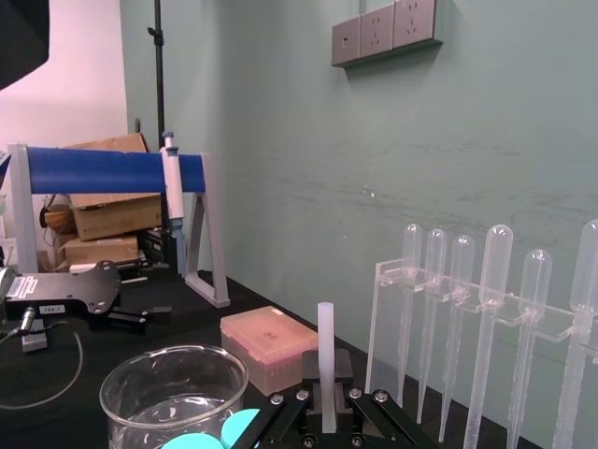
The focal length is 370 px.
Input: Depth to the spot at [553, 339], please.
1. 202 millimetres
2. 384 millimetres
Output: 1
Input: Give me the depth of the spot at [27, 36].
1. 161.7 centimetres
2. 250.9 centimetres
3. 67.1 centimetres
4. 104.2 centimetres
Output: 4
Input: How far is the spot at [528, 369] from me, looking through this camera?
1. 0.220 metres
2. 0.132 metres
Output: 1
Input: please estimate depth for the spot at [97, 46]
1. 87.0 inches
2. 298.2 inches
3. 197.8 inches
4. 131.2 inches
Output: 1
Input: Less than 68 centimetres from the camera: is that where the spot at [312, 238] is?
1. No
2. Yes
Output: 1
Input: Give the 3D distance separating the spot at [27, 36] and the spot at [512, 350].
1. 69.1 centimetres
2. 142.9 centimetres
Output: 2
